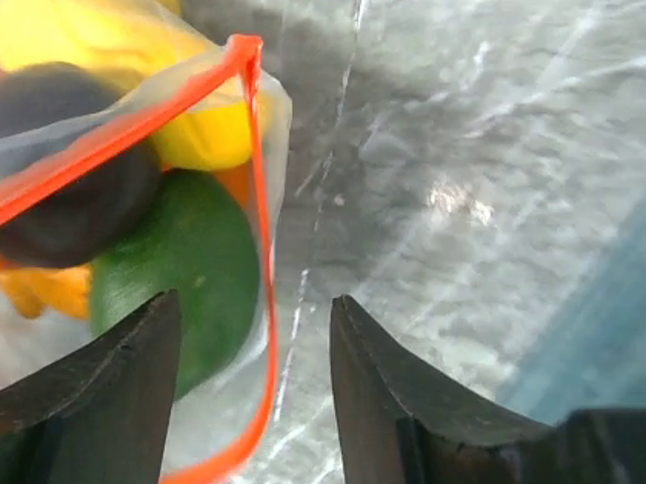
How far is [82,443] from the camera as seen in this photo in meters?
0.07

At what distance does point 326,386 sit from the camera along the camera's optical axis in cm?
32.6

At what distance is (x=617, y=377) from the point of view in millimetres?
254

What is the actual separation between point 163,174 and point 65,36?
0.190 ft

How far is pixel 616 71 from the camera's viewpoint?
22.0 cm

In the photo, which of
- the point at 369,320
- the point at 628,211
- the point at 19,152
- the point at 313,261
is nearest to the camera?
the point at 369,320

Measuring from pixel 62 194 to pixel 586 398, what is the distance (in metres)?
0.22

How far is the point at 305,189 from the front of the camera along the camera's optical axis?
29.3cm

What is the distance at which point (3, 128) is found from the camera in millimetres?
172

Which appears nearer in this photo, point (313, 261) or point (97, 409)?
point (97, 409)

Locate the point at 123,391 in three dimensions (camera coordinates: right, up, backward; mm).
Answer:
(-31, -24, -93)

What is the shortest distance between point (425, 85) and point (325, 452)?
20.7 cm

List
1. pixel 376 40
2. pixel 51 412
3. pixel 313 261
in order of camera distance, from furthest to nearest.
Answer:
1. pixel 313 261
2. pixel 376 40
3. pixel 51 412

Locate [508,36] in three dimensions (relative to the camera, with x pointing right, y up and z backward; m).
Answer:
(0.069, 0.078, -0.232)

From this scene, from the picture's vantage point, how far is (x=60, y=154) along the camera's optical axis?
0.16 metres

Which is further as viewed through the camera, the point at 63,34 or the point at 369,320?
the point at 63,34

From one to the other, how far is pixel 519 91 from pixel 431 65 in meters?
0.04

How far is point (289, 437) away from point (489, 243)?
169mm

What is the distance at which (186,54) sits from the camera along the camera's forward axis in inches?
7.69

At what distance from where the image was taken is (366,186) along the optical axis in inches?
10.95

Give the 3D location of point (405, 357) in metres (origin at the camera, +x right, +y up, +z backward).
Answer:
(0.013, -0.019, -0.102)

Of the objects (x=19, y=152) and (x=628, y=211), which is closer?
(x=19, y=152)

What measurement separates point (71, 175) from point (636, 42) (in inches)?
7.52
